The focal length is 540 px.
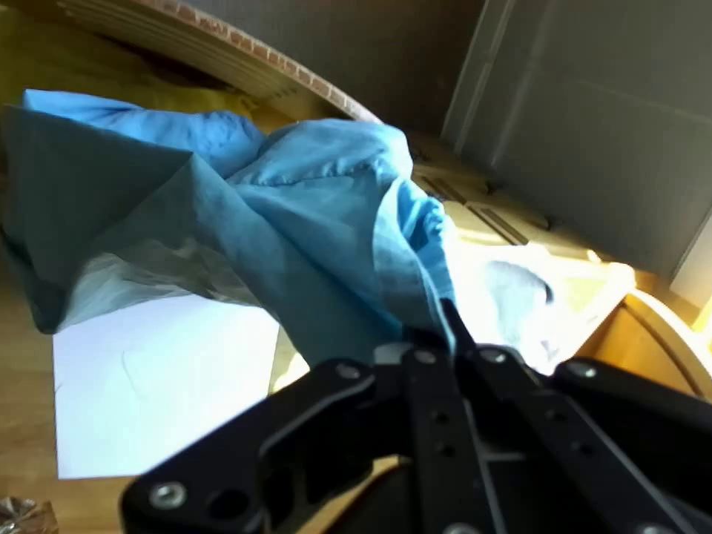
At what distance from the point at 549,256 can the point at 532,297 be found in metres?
0.089

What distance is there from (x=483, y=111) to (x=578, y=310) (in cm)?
66.1

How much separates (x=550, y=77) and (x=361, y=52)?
437 millimetres

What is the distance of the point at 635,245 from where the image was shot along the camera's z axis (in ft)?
2.627

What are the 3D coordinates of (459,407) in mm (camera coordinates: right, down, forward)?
(19, 26, 101)

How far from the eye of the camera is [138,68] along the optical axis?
0.715 m

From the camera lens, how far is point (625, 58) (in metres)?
0.863

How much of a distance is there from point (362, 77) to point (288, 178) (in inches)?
45.60

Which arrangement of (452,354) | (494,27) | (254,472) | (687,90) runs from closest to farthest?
(254,472) < (452,354) < (687,90) < (494,27)

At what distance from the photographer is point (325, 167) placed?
0.607 feet

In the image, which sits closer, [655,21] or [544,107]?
[655,21]

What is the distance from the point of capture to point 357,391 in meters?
0.115

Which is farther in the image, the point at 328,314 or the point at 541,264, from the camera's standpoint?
the point at 541,264

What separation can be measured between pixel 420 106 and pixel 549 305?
0.839 meters

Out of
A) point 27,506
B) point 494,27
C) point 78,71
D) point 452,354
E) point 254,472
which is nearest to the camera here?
point 254,472

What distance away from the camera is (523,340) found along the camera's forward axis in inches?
23.12

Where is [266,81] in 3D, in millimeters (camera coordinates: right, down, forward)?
(-85, -177, 516)

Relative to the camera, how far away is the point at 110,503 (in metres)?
0.627

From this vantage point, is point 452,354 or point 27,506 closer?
point 452,354

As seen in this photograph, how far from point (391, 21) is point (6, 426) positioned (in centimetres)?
108.7

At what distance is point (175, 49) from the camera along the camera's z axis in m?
0.566

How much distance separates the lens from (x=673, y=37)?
0.792 metres

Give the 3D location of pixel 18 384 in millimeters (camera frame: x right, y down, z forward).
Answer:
(-336, 117, 527)
